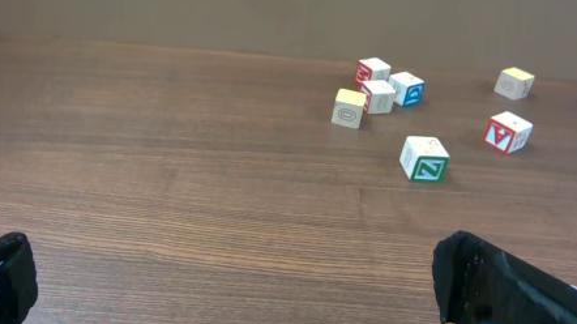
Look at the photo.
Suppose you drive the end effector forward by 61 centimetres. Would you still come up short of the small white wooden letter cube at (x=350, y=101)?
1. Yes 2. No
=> 2. No
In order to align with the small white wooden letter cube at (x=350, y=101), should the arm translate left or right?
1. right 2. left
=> 1. right
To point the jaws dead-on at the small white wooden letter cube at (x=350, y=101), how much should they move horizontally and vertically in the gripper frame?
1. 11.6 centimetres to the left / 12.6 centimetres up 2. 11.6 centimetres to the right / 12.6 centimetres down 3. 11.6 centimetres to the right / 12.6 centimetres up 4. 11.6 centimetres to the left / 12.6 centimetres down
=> 2. 11.6 centimetres to the right / 12.6 centimetres down
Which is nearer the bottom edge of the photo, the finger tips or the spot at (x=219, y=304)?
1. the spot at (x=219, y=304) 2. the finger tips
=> 1. the spot at (x=219, y=304)
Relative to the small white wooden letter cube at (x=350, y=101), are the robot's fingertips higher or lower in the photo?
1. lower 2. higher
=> 1. lower
